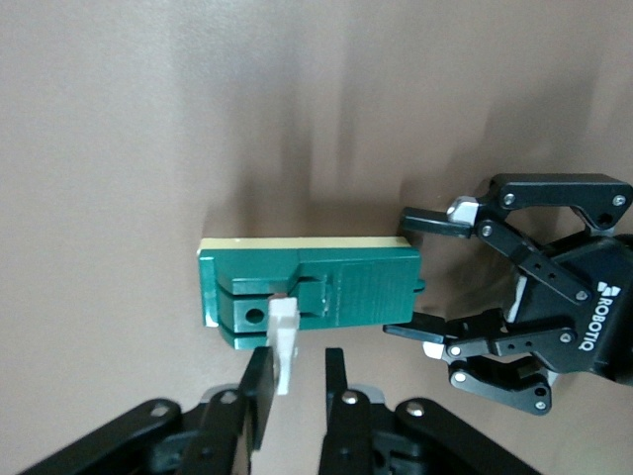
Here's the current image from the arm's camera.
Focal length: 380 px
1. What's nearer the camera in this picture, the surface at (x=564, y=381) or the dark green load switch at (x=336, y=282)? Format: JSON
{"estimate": "dark green load switch at (x=336, y=282)"}
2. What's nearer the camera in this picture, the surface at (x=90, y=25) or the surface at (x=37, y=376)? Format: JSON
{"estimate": "surface at (x=90, y=25)"}
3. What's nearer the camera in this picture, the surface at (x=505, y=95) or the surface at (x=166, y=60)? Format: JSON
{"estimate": "surface at (x=166, y=60)"}
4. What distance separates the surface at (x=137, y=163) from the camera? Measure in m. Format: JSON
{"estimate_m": 0.194}
